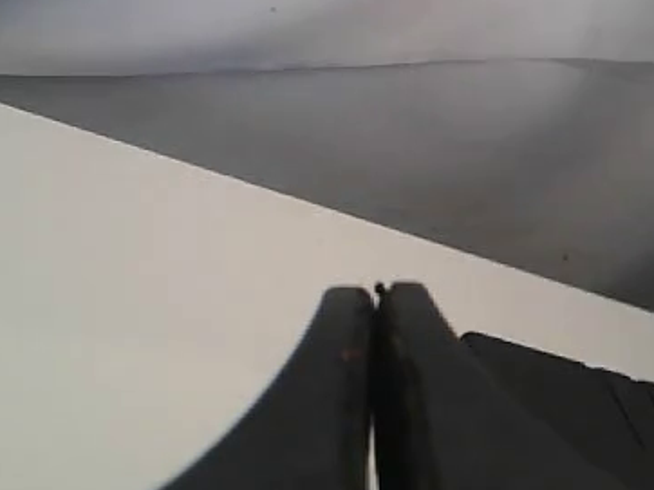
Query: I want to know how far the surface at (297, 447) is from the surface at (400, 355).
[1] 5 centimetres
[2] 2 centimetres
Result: 2
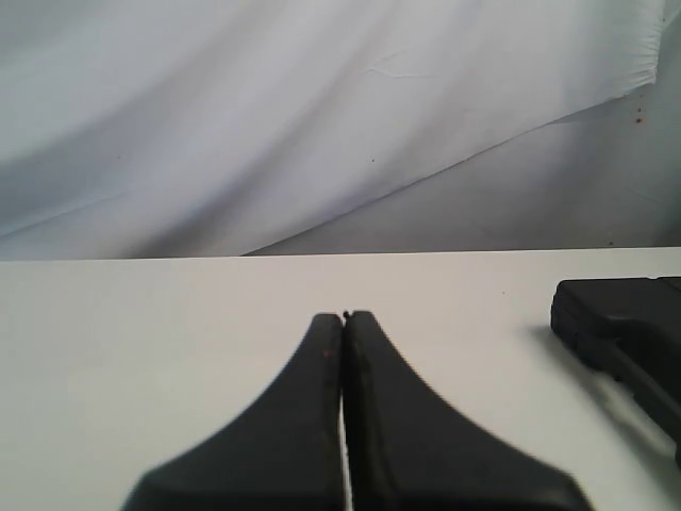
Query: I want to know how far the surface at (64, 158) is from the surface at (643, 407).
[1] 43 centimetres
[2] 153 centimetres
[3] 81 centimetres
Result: 3
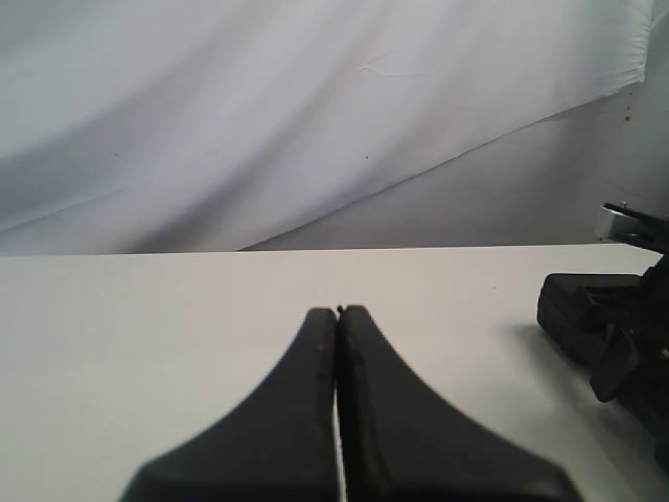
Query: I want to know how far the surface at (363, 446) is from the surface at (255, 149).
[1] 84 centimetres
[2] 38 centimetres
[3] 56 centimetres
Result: 1
